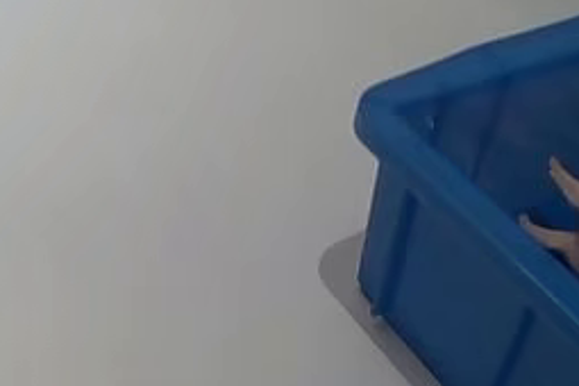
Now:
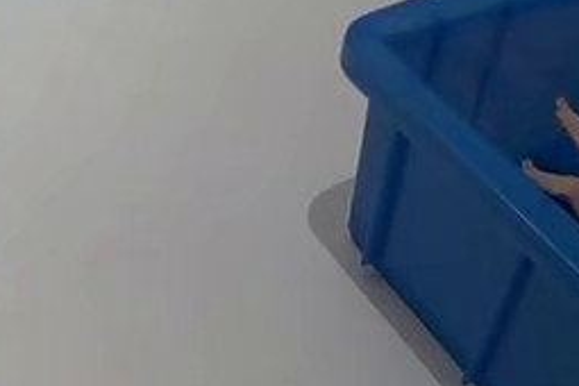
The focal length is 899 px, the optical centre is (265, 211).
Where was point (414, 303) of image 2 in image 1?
[420, 351]
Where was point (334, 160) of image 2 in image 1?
[342, 216]
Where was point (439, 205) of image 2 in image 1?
[445, 260]
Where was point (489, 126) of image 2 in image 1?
[488, 184]
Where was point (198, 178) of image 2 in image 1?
[214, 232]
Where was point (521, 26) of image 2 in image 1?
[518, 93]
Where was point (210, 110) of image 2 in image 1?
[223, 167]
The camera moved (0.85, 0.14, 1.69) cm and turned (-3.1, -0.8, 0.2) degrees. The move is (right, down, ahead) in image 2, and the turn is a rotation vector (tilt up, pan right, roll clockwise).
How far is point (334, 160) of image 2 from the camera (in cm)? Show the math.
In image 1: (342, 216)
Lens distortion: small
Corrected for the turn = (342, 216) rotated by (3.1, 0.8, -0.2) degrees = (355, 167)
Disparity in x = 355 - 334 = 21 px
Pixels from centre = 355 - 265 = 90 px
Depth = (focal length * move right - pixels from centre * move ahead) / disparity = (899 * 0.85 - 90 * 1.69) / 21 = (764.15 - 152.1) / 21 = 612.05 / 21 = 29.1 cm
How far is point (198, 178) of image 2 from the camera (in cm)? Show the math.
In image 1: (214, 232)
Lens distortion: small
Corrected for the turn = (214, 232) rotated by (3.1, 0.8, -0.2) degrees = (227, 184)
Disparity in x = 227 - 198 = 29 px
Pixels from centre = 227 - 265 = -38 px
Depth = (focal length * move right - pixels from centre * move ahead) / disparity = (899 * 0.85 - (-38) * 1.69) / 29 = (764.15 - (-64.22)) / 29 = 828.37 / 29 = 28.6 cm
